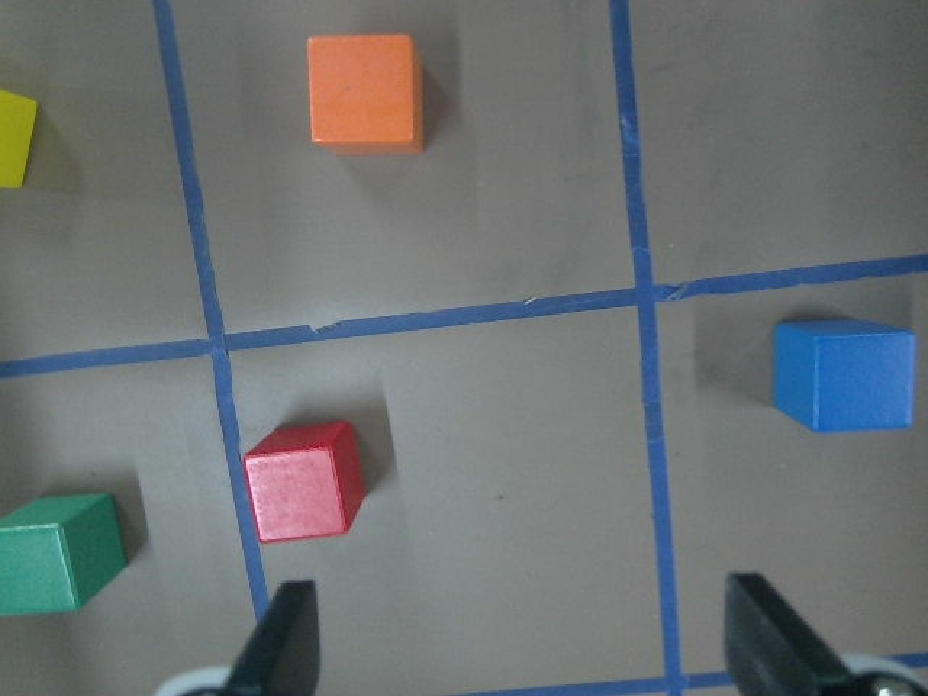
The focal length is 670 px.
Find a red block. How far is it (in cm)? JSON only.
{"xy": [305, 477], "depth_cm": 34.5}
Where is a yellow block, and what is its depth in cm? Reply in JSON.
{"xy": [18, 109], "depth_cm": 35.4}
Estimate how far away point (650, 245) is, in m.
0.370
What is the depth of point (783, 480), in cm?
38.9
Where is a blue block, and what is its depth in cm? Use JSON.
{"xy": [843, 373], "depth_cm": 33.0}
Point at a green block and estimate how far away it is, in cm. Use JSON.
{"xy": [60, 543], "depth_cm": 35.4}
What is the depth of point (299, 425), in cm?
39.4
